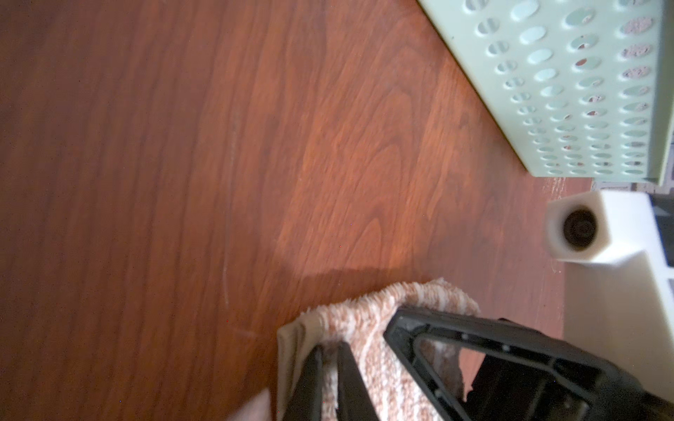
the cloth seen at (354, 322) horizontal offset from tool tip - 9 millimetres to the right
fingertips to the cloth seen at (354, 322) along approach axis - 10 millimetres
